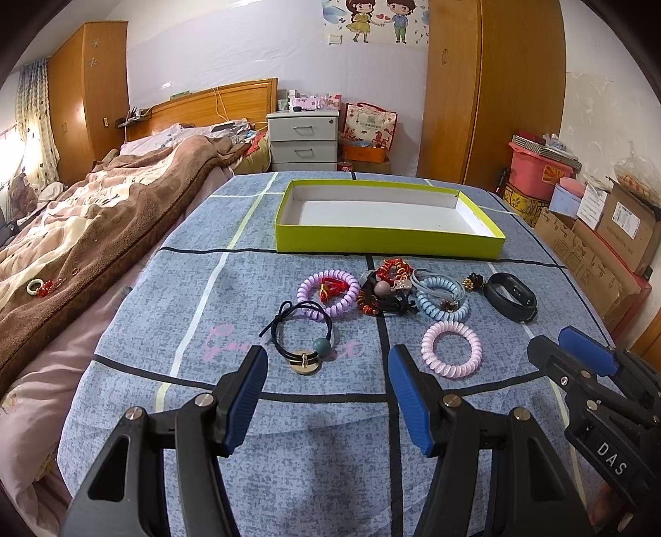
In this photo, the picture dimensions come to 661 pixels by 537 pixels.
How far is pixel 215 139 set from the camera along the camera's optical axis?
45.84 inches

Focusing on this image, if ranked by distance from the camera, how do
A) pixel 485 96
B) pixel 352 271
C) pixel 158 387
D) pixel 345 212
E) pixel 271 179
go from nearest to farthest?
pixel 158 387
pixel 352 271
pixel 345 212
pixel 271 179
pixel 485 96

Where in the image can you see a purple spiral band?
(329, 292)

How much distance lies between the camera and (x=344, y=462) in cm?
11.8

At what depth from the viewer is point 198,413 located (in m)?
0.07

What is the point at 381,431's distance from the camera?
132 mm

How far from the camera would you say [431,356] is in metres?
0.17

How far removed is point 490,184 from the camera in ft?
3.20

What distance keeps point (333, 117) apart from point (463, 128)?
67.1cm

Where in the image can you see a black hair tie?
(303, 328)

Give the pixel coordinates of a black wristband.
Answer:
(512,297)

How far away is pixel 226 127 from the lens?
51.90 inches

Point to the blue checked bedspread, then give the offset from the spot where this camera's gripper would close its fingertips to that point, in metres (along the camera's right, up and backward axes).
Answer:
[173,298], offset (-0.147, 0.022, -0.083)

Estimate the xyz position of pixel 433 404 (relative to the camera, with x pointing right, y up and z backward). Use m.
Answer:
(0.036, -0.040, -0.074)

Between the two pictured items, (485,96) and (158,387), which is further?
(485,96)

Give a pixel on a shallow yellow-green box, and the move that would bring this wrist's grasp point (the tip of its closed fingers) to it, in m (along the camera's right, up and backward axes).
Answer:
(388, 242), offset (0.065, 0.079, -0.128)

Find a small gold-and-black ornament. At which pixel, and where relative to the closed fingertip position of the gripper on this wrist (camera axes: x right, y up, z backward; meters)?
[473,283], offset (0.149, 0.036, -0.096)

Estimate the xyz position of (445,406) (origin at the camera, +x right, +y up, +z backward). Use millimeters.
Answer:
(40, -41, -72)

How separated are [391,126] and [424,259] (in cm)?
156.5

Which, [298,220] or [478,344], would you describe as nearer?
[478,344]

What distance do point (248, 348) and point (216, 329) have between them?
3.5 centimetres

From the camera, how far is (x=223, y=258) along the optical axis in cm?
26.1

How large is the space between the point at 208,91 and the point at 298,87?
0.67 m
